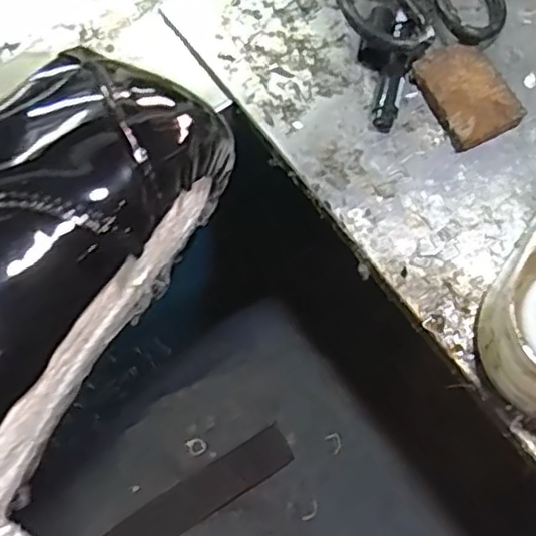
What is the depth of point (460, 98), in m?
0.42
